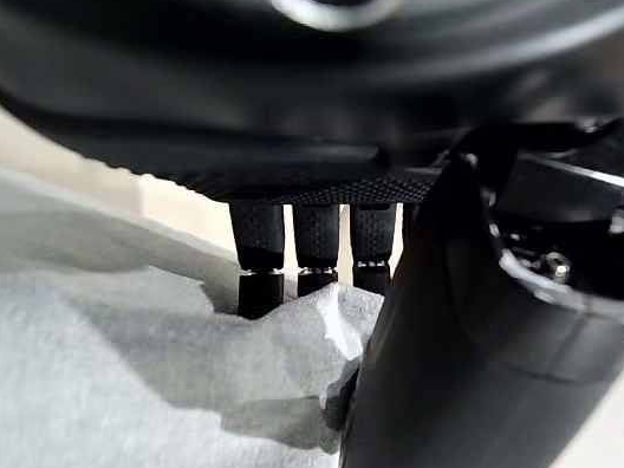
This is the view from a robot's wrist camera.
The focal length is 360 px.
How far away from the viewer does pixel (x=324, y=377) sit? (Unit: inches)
3.6 inches
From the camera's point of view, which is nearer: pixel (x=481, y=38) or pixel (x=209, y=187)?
pixel (x=481, y=38)
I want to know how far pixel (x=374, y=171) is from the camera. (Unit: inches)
2.8 inches
